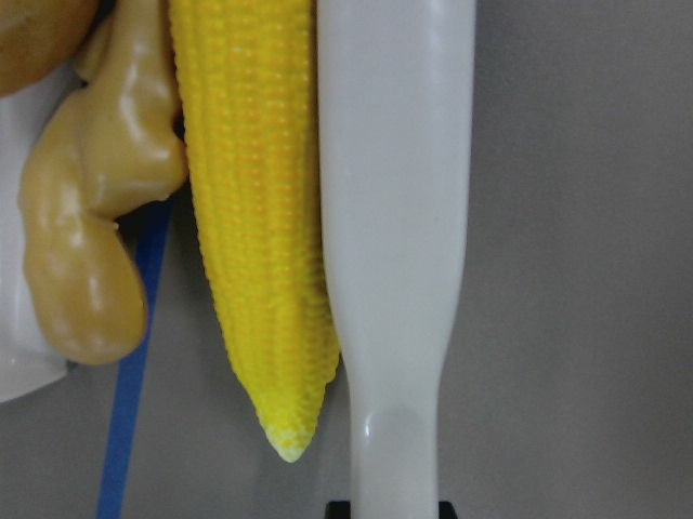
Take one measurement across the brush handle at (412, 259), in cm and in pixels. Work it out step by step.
Actual size ≈ 3.3 cm
Endpoints: (325, 259), (463, 259)
Apparent size = 463 - 325 = 138 px
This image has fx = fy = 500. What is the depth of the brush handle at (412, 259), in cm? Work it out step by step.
Distance from the camera = focal length × actual size / apparent size = 500 × 3.3 / 138 = 12.0 cm
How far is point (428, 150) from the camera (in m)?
0.108
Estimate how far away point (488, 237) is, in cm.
18.9
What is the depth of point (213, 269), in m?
0.148
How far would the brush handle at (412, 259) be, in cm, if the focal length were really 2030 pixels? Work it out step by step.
Distance from the camera = focal length × actual size / apparent size = 2030 × 3.3 / 138 = 48.5 cm
